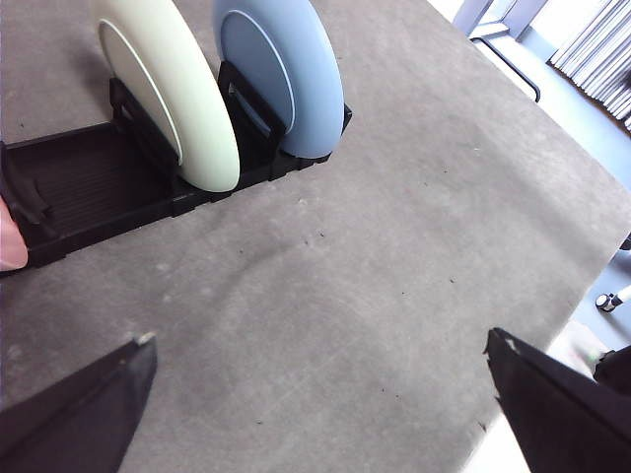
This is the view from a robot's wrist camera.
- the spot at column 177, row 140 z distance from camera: 0.340 meters
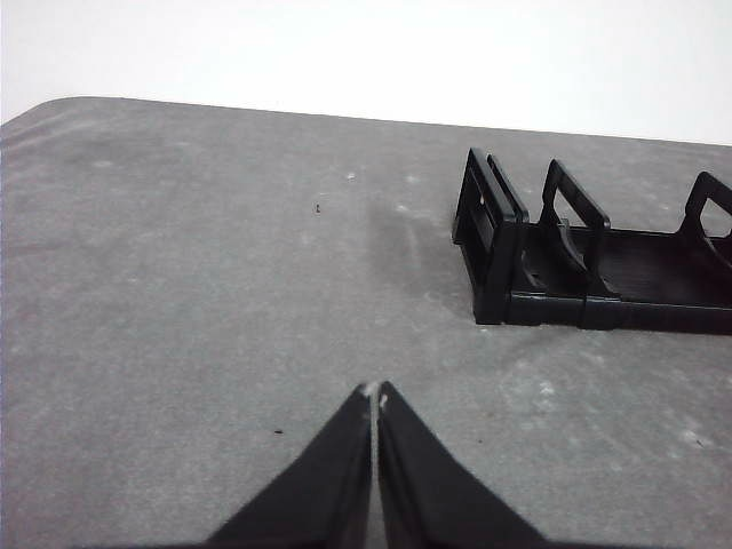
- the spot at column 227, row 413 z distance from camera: 0.263 meters
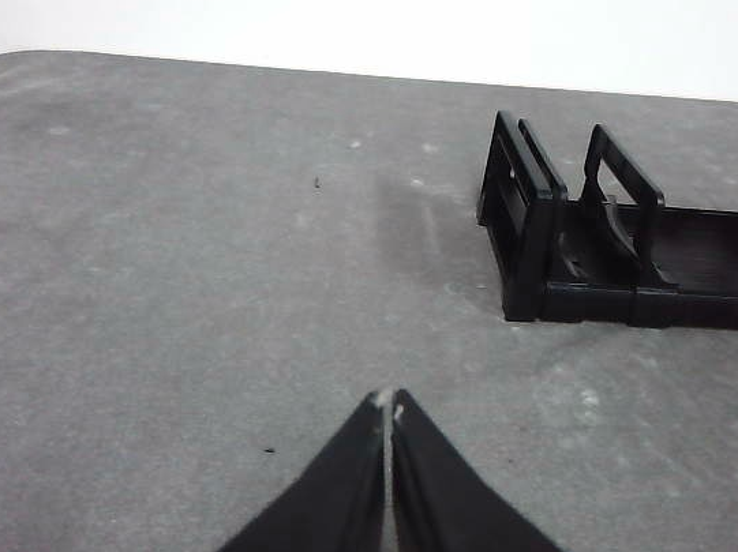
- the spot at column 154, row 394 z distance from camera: 0.279 meters
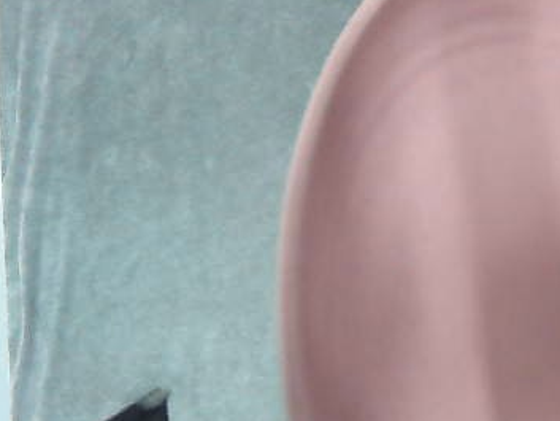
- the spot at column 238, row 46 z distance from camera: 0.449 meters
